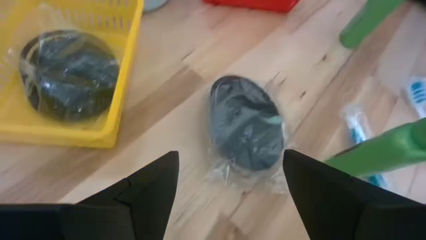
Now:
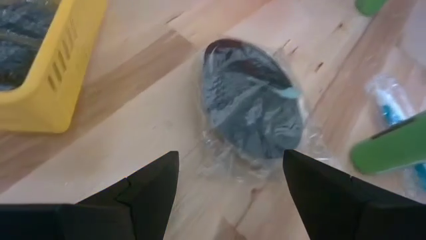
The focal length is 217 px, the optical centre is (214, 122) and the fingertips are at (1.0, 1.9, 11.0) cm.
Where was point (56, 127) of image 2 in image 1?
[106, 143]
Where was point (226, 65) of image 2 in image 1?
[227, 98]
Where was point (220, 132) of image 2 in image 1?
[220, 149]
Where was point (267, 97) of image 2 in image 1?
[256, 123]
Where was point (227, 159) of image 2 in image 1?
[225, 170]
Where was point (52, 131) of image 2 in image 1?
[104, 147]
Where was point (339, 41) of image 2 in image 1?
[322, 71]
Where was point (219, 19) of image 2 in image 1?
[224, 55]
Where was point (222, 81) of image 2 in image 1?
[224, 111]
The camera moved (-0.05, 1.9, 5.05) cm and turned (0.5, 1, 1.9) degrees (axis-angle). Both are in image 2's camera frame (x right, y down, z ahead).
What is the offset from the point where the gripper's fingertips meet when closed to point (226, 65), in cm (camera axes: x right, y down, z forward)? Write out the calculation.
Same point in image 1: (227, 98)
Lens distortion: small
With the camera's turn undone = (227, 98) rotated by (-0.5, -1, -1.9) degrees = (222, 100)
Disparity in y = 100 - 65 = 35 px
Pixels from centre = 100 - 122 = -22 px
Depth = (focal length · move down - pixels from centre · move ahead) / disparity = (217 · 1.9 - (-22) · 5.05) / 35 = (412.3 - (-111.1)) / 35 = 523.4 / 35 = 15.0 cm
Right of the camera = (x - centre x) · depth / focal length = (226 - 214) · 15.0 / 217 = 0.8 cm
Down from the camera = (y - centre y) · depth / focal length = (65 - 122) · 15.0 / 217 = -3.9 cm
Offset = (right, down, depth) - fingertips = (0.8, -3.9, 15.0) - (1.0, 1.9, 11.0) = (-0.2, -5.8, 4.0) cm
If I closed now, would that point be between the fingertips? no
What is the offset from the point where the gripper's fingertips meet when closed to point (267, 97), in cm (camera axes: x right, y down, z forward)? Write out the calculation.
Same point in image 1: (256, 123)
Lens distortion: small
With the camera's turn undone = (256, 123) rotated by (-0.5, -1, -1.9) degrees = (252, 124)
Disparity in y = 124 - 97 = 27 px
Pixels from centre = 124 - 122 = 2 px
Depth = (focal length · move down - pixels from centre · move ahead) / disparity = (217 · 1.9 - 2 · 5.05) / 27 = (412.3 - 10.1) / 27 = 402.2 / 27 = 14.9 cm
Right of the camera = (x - centre x) · depth / focal length = (267 - 214) · 14.9 / 217 = 3.6 cm
Down from the camera = (y - centre y) · depth / focal length = (97 - 122) · 14.9 / 217 = -1.7 cm
Offset = (right, down, depth) - fingertips = (3.6, -1.7, 14.9) - (1.0, 1.9, 11.0) = (2.6, -3.6, 3.9) cm
If I closed now, would that point be between the fingertips? no
